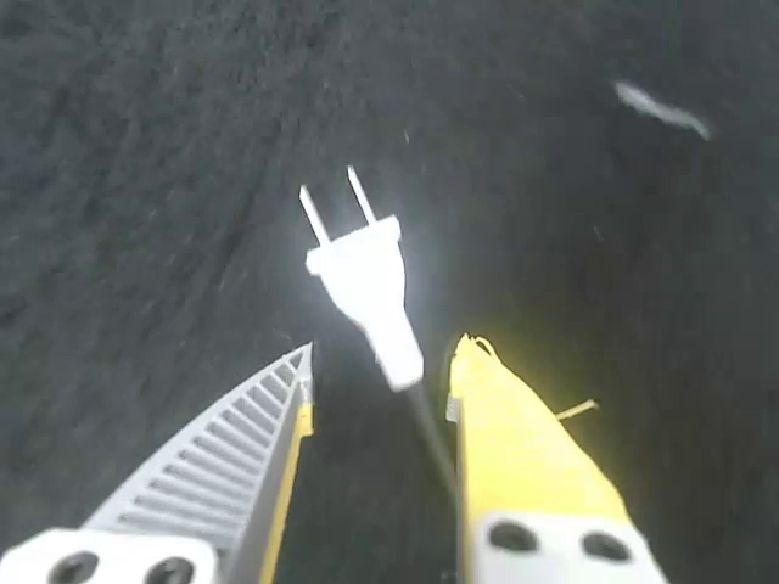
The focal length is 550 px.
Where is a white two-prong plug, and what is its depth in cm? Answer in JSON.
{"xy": [366, 274], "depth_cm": 13.5}
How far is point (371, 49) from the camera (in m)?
0.132
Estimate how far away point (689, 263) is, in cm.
14.7
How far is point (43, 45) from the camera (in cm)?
12.4
